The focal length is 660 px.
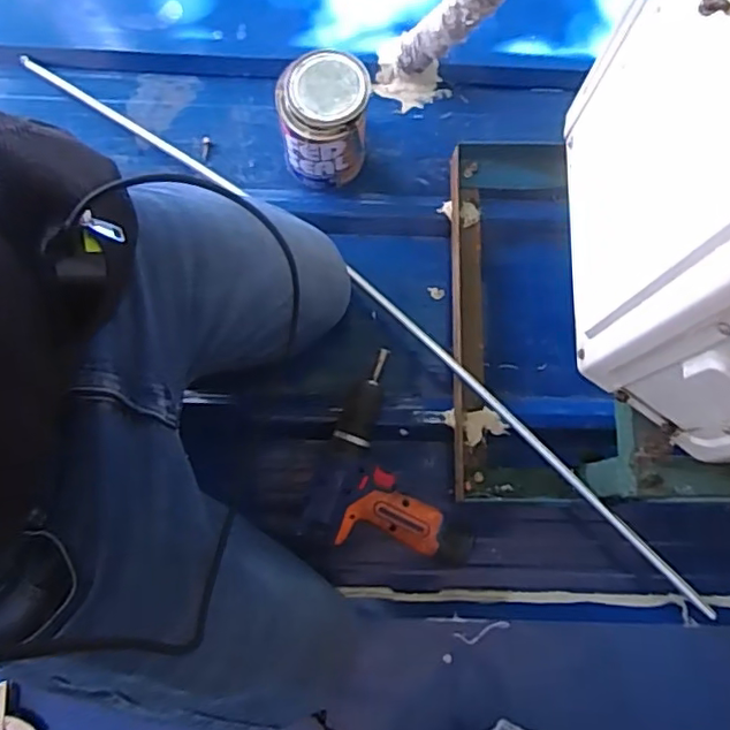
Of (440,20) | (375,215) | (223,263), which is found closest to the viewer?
(223,263)

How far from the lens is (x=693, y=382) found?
48.7cm

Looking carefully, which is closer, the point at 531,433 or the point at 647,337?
the point at 647,337

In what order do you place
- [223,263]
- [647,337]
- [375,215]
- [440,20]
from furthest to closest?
[375,215] → [440,20] → [223,263] → [647,337]

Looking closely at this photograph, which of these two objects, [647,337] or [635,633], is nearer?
[647,337]

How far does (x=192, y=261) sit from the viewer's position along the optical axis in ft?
1.969

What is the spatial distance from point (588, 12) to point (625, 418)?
617 mm

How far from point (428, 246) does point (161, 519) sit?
1.645 feet

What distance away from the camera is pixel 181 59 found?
0.912 m

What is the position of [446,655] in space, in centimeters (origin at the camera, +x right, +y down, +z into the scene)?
(9.4, 33.5, 74.5)

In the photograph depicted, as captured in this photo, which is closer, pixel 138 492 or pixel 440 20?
pixel 138 492

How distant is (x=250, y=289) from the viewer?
25.11 inches

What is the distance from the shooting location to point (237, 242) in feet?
2.081

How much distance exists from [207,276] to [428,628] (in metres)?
0.459

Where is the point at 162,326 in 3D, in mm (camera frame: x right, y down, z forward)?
(-177, -33, 575)

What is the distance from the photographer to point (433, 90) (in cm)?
92.1

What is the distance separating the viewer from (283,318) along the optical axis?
707 millimetres

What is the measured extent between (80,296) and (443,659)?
56.0 cm

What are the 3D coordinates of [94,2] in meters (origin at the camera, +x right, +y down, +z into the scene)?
(-0.377, -0.504, 0.932)

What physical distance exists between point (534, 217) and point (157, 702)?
71.0cm

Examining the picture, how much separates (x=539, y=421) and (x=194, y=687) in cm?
49.9

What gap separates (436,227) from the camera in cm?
86.4

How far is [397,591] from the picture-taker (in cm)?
77.8
